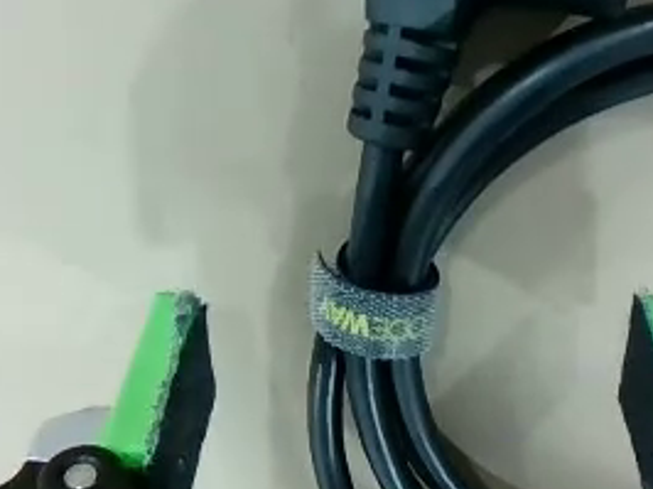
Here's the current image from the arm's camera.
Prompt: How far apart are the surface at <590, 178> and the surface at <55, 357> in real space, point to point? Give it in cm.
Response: Close to 11.0 centimeters.

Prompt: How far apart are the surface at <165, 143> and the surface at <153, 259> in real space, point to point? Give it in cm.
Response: Close to 2.3 centimeters.

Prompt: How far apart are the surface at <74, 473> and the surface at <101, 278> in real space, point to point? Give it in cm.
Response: Close to 6.8 centimeters.

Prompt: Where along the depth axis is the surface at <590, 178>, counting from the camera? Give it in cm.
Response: The depth is 15.0 centimeters.

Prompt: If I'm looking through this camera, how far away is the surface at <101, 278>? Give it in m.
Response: Approximately 0.166 meters.

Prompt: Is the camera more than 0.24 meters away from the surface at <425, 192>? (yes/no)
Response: No.

